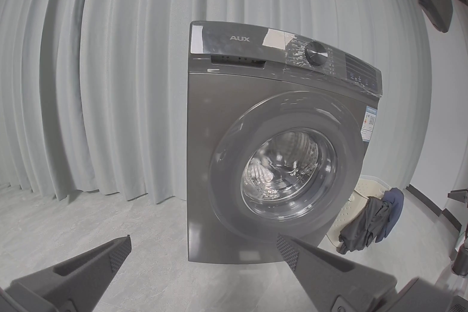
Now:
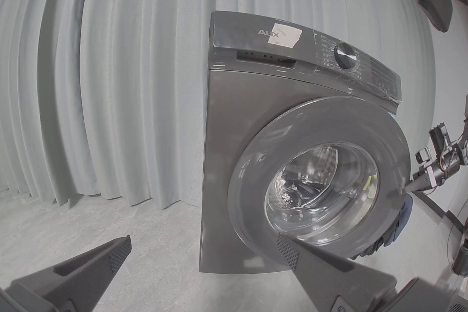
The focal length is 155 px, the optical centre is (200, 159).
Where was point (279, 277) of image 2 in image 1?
[266, 268]
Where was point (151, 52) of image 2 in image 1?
[145, 55]
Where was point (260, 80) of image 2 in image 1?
[232, 80]
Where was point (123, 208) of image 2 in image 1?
[119, 203]
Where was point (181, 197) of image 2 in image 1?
[174, 193]
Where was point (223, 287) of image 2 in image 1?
[210, 276]
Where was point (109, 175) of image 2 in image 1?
[106, 171]
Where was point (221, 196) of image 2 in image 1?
[203, 186]
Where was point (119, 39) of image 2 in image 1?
[116, 43]
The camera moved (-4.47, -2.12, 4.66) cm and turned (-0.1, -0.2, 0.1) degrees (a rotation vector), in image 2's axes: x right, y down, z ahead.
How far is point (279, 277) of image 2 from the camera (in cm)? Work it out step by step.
Same point in image 1: (266, 268)
Lens distortion: too large to triangulate
Estimated depth ≈ 53.4 cm
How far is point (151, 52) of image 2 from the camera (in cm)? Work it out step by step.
Same point in image 1: (145, 55)
Lens distortion: too large to triangulate
Estimated depth ≈ 59.5 cm
